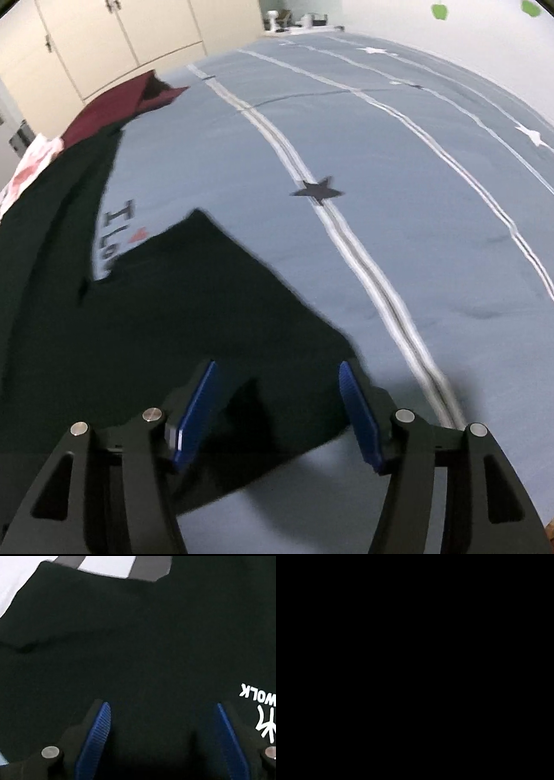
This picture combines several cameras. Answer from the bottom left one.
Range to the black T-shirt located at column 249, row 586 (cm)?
22.6
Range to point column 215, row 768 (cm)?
17.5
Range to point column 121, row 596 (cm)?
22.8
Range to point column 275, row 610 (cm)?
21.6
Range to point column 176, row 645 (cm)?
21.1
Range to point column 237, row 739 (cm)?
8.4
